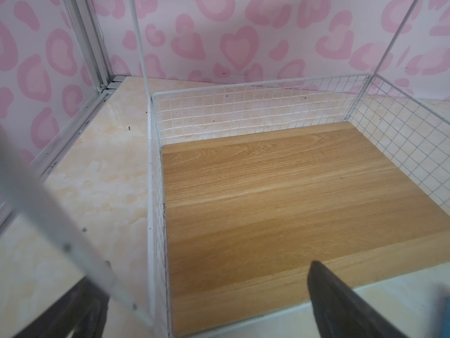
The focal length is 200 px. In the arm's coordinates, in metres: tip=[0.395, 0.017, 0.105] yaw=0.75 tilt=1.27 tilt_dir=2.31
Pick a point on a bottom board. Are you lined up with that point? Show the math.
Bottom board: pixel (279, 199)
Where the gripper would land, going straight down: (202, 315)
Offset right in the image ~ 0.081 m
Offset up in the image ~ 0.093 m
Image right, in the arm's axes = (cos(yaw), sin(yaw)) = (cos(0.75), sin(0.75)) = (0.732, 0.682)
Image up, in the arm's axes = (-sin(yaw), cos(yaw)) = (-0.682, 0.732)
Move = offset right * image right + offset up * image up = 0.081 * (0.732, 0.682) + 0.093 * (-0.682, 0.732) = (-0.004, 0.123) m
Target = tip + move = (0.395, 0.017) + (-0.004, 0.123) = (0.391, 0.140) m
Distance to move = sqrt((-0.004)**2 + 0.123**2) = 0.123 m
Lined up (within 0.02 m)? 0.123 >= 0.02, so no
